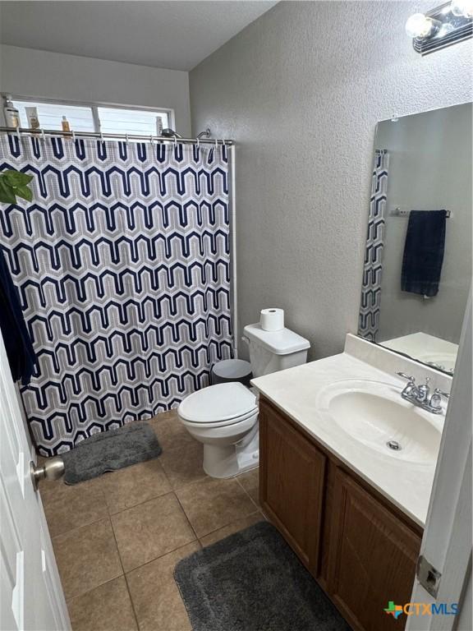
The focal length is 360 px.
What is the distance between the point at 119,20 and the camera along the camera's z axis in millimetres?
1997

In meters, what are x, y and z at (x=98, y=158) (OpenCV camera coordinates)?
(-0.81, -0.92, 2.09)

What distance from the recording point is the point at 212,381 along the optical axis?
280cm

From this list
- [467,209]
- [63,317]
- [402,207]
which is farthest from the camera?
[63,317]

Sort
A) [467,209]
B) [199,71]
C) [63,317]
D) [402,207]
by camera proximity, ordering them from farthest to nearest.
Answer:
[199,71]
[63,317]
[402,207]
[467,209]

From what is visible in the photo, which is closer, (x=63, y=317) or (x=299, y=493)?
(x=299, y=493)

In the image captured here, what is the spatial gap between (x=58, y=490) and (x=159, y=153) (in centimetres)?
209

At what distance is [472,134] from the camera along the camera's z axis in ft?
3.84

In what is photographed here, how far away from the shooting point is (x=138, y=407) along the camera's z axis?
8.52ft

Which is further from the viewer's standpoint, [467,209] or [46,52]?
[46,52]

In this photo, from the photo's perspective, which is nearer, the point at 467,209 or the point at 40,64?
the point at 467,209

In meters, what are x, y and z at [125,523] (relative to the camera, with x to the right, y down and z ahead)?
(-0.56, 1.05, 1.79)

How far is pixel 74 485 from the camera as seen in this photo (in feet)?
6.68

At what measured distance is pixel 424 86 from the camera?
4.20ft

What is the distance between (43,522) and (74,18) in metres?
2.46

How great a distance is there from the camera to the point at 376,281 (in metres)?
1.62

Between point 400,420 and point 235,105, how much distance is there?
2.14 meters

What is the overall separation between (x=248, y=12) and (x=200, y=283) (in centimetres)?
161

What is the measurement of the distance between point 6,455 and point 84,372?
185cm

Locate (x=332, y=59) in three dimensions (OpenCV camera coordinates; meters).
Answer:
(0.44, -1.16, 1.61)

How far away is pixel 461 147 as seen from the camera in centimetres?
122

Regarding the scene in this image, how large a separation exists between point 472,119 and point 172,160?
1683 mm

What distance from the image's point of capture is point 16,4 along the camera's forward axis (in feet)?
5.98
